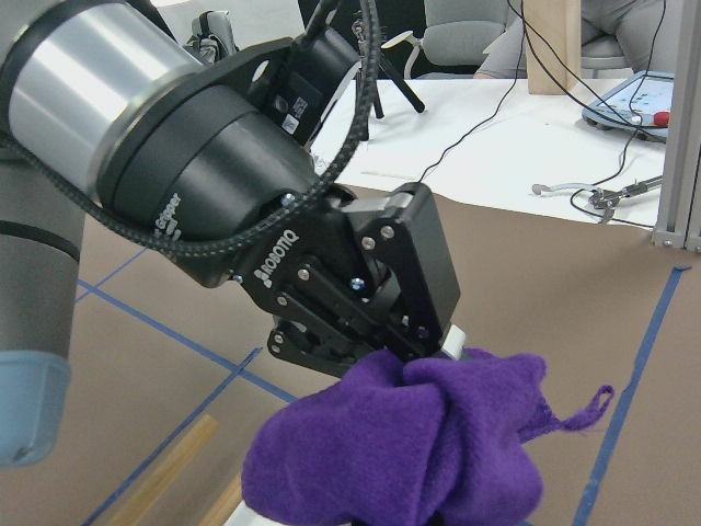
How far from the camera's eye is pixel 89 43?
0.200 m

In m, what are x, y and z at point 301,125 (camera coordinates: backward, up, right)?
(-0.271, 0.073, -0.027)

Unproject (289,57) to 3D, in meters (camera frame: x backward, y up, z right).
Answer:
(-0.254, 0.102, -0.031)

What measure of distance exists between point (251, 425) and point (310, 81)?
41.7cm

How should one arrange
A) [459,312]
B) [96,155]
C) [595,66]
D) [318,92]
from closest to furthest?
[96,155] < [318,92] < [459,312] < [595,66]

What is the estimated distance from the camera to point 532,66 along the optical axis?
121.0cm

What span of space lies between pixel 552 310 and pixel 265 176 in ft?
1.501

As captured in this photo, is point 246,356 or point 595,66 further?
point 595,66

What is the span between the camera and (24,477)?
590 mm

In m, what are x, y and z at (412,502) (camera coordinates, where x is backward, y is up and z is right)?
(-0.164, -0.078, 0.020)

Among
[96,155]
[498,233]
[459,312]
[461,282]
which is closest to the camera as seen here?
[96,155]

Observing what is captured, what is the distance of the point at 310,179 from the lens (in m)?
0.213

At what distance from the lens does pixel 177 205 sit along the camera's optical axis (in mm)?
205

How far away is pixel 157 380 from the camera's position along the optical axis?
0.658 m

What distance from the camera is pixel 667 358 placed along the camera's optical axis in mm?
486

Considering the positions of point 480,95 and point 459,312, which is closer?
point 459,312

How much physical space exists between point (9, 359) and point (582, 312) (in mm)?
524

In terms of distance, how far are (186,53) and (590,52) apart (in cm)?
155.9

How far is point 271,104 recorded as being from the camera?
10.55 inches

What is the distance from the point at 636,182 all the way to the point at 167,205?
88.7cm

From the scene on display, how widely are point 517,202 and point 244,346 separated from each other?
1.839 ft

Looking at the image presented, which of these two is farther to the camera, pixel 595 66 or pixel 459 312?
pixel 595 66

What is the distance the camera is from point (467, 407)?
17.2cm
